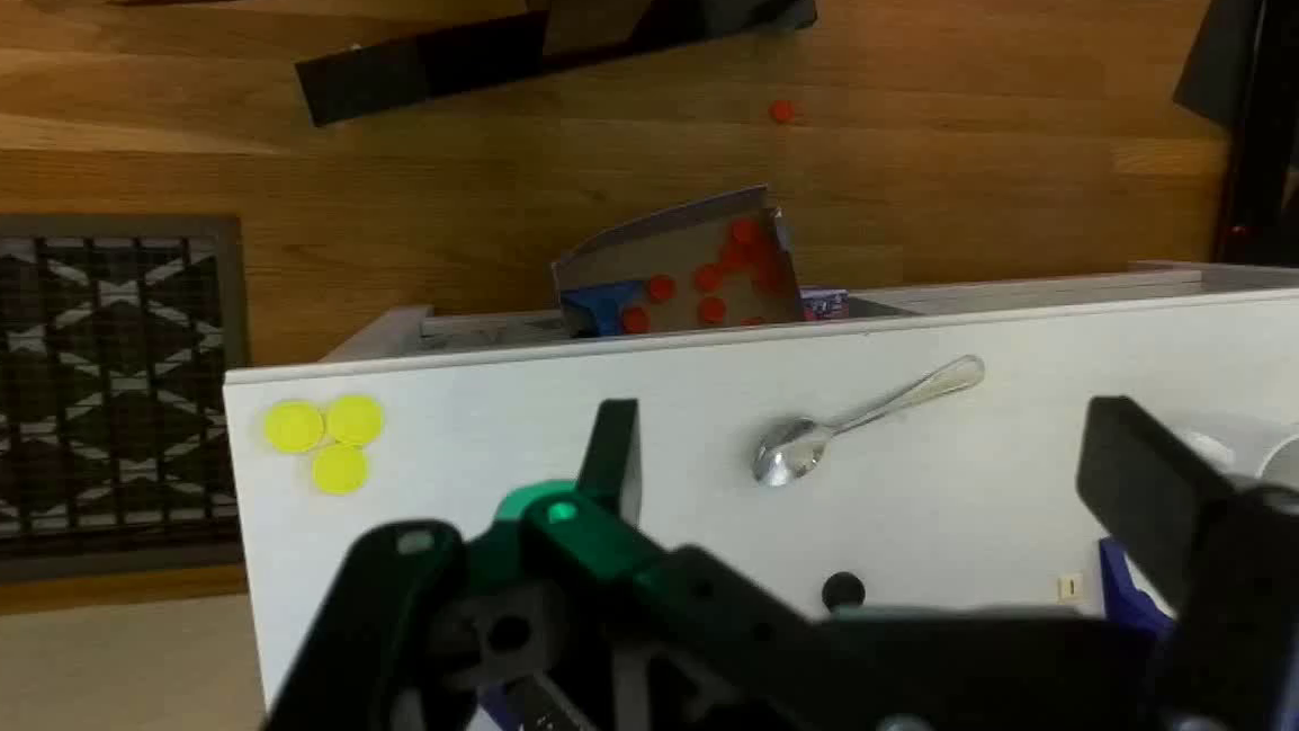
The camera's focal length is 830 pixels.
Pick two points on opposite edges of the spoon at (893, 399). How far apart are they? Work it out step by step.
Physical size ≈ 18.6 cm
Endpoints: (753, 470), (977, 358)
Size in pixels = √((977 - 753)² + (470 - 358)²) = 250 px
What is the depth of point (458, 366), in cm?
52.5
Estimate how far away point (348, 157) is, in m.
1.057
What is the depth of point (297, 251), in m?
1.062
